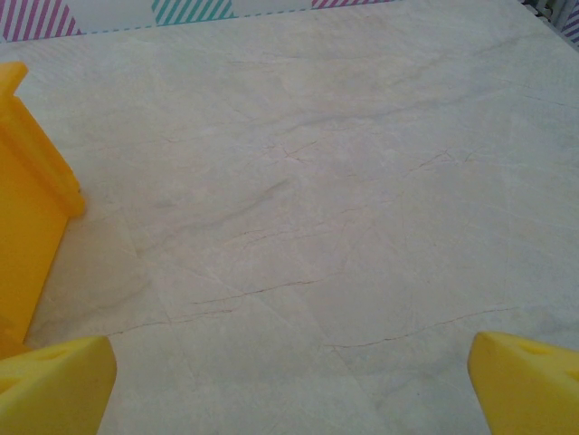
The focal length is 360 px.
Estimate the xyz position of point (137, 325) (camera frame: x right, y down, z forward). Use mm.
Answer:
(-69, 50, 165)

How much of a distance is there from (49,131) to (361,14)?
0.995ft

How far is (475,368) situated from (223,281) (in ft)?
0.38

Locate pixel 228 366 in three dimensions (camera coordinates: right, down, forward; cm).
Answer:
(-2.4, 6.3, 15.1)

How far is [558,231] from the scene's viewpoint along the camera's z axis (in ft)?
0.59

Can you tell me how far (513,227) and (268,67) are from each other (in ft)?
0.73

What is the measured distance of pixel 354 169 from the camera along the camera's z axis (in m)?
0.22

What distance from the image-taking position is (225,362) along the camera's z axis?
152 mm

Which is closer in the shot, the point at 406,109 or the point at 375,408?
the point at 375,408

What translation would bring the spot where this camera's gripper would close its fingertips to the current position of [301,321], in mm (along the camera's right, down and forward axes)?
(6, 11, 68)

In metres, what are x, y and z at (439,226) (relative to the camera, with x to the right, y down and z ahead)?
(0.082, 0.004, 0.188)

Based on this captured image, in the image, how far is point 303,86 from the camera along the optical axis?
28.1cm

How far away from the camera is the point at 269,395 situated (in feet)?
0.47

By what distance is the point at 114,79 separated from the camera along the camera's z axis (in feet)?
1.01

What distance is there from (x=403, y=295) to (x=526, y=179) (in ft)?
0.36

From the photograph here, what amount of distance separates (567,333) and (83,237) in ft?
0.80

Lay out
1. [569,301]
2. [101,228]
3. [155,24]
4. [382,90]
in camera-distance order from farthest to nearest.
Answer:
[155,24] → [382,90] → [101,228] → [569,301]

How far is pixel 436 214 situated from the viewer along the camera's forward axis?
0.19m

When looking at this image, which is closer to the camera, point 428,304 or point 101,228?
point 428,304

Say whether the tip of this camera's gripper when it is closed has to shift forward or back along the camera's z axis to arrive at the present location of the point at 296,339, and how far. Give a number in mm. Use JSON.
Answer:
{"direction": "forward", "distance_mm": 63}

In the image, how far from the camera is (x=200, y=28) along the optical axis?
14.19 inches

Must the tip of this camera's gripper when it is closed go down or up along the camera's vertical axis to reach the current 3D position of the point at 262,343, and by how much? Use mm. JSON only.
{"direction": "down", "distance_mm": 20}

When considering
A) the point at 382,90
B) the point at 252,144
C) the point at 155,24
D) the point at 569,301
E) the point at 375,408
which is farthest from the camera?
the point at 155,24

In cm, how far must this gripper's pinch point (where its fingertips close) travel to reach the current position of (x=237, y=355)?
6.9

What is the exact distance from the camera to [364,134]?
0.24m

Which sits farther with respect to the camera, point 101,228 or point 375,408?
point 101,228

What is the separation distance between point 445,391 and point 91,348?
0.13 m
